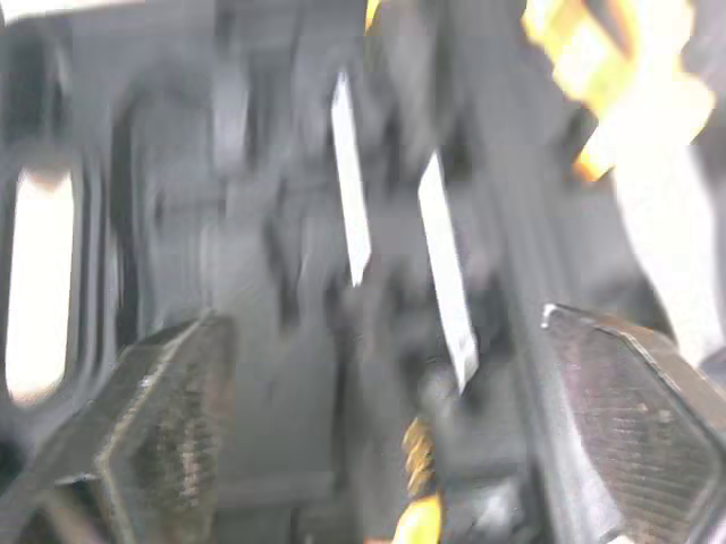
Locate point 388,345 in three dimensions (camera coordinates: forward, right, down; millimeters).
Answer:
(136, 8, 22)

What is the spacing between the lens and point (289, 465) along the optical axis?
0.135 meters

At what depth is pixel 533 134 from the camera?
143 mm

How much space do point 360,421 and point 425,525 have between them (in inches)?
1.36

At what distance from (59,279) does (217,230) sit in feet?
0.185

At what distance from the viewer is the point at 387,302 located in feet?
0.460

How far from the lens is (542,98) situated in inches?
5.71

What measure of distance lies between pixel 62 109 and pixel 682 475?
0.208 m

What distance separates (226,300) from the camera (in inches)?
5.74

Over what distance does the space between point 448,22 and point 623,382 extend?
137mm

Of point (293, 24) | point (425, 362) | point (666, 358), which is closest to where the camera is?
point (666, 358)

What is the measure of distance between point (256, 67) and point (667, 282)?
0.515 feet

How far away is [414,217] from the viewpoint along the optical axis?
147 millimetres

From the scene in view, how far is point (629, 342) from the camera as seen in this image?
72 mm

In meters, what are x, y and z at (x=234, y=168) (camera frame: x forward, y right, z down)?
(0.161, -0.046, -0.038)

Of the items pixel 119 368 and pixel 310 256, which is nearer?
pixel 119 368

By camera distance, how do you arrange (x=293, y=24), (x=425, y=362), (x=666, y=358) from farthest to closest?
1. (x=293, y=24)
2. (x=425, y=362)
3. (x=666, y=358)

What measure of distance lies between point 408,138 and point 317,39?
5.4 cm

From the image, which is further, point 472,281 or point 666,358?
point 472,281

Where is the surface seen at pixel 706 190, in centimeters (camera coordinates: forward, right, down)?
(13.5, 10.6, -2.5)

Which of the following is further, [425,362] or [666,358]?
[425,362]

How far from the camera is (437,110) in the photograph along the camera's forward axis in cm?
15.1

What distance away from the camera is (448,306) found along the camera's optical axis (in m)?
0.140
